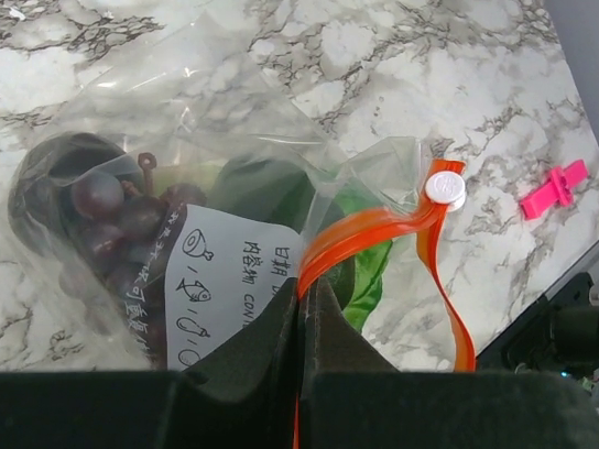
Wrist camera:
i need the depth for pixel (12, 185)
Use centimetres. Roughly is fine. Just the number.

29

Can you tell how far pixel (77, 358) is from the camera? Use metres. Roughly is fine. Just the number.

0.30

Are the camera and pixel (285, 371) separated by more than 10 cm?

Nope

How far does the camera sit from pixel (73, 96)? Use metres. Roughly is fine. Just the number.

0.32

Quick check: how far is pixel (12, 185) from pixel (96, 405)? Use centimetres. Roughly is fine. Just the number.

30

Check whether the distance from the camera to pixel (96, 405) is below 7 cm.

Yep

